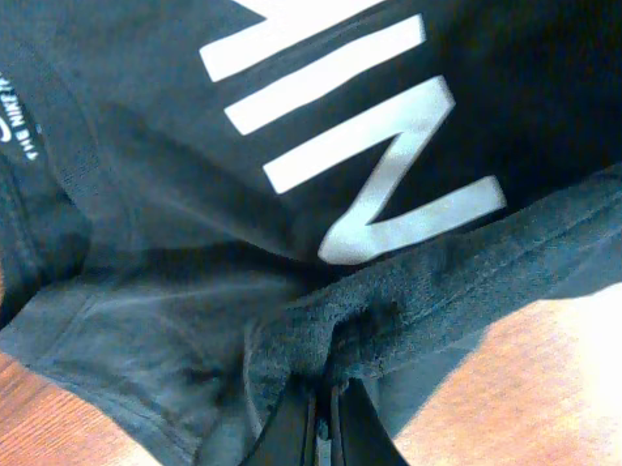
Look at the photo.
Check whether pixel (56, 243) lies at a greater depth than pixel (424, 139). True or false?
True.
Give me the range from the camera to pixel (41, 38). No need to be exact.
7 inches.
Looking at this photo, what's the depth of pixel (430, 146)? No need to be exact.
7 inches.
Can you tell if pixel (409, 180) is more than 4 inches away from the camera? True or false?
True.
